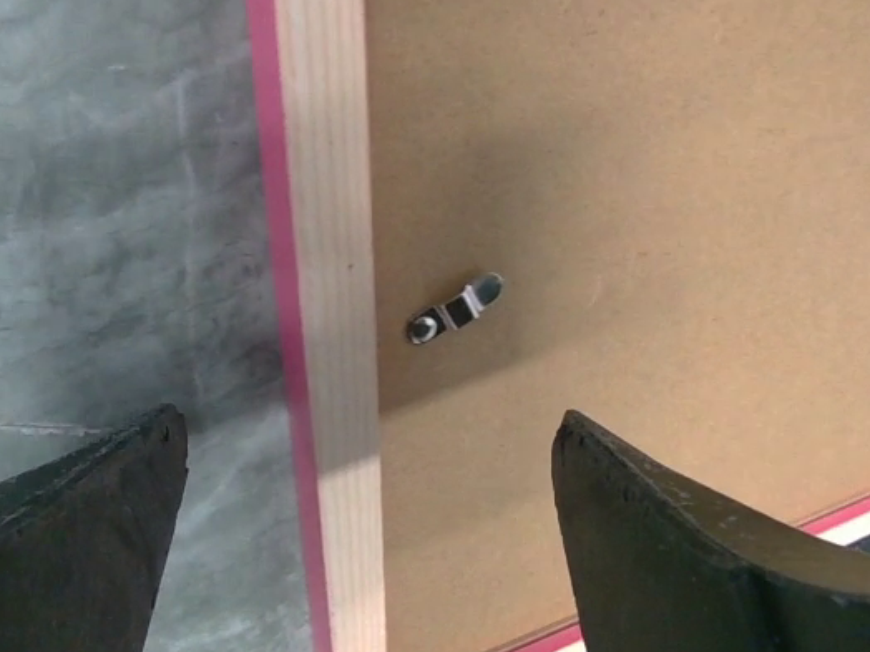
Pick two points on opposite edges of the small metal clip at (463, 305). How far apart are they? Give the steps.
Actual size ≈ 2.5 cm
Edge pixels: (408, 339), (502, 282)
Apparent size = √((502 − 408)² + (339 − 282)²) = 110 px
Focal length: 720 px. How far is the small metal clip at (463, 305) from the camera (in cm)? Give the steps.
Depth = focal length × actual size ÷ apparent size = 720 × 2.5 ÷ 110 = 16.4 cm
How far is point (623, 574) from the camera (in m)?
0.101
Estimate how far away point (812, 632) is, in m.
0.056
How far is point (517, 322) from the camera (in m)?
0.171
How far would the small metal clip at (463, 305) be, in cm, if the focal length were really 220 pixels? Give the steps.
Depth = focal length × actual size ÷ apparent size = 220 × 2.5 ÷ 110 = 5.0 cm
